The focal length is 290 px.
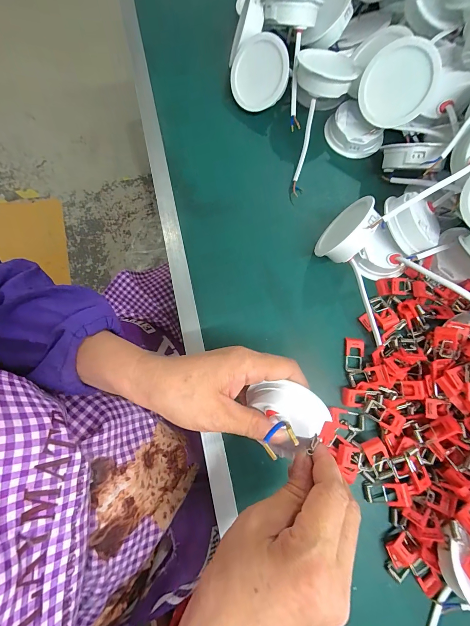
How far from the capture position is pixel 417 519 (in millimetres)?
250

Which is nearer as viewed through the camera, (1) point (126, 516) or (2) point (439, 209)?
(1) point (126, 516)

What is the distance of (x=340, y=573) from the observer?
0.489ft

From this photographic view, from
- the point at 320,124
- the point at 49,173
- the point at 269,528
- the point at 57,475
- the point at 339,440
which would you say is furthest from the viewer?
the point at 49,173

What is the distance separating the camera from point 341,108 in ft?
1.11

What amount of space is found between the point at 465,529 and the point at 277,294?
0.25m

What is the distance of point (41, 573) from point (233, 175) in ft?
1.25

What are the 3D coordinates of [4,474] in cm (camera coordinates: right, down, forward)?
(-13.5, 9.5, 17.0)

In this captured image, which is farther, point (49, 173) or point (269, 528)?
point (49, 173)

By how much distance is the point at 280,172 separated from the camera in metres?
0.35

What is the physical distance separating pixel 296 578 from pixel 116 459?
7.46 inches

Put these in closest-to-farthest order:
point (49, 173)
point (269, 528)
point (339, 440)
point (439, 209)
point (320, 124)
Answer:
point (269, 528) < point (339, 440) < point (439, 209) < point (320, 124) < point (49, 173)

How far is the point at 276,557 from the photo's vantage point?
0.492ft

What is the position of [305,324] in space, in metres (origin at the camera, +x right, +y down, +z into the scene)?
(0.076, 0.012, 0.311)

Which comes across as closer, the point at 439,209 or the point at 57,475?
the point at 57,475

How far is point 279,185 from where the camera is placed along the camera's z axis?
13.51 inches

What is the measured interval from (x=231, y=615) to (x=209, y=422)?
0.316 feet

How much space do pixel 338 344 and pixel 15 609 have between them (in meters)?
0.30

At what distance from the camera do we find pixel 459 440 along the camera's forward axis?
24.7 centimetres

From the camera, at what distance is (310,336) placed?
30.9 cm

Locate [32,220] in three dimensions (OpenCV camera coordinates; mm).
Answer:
(-861, -394, 1227)

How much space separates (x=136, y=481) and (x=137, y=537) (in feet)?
0.16

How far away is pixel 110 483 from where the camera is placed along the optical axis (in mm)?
255
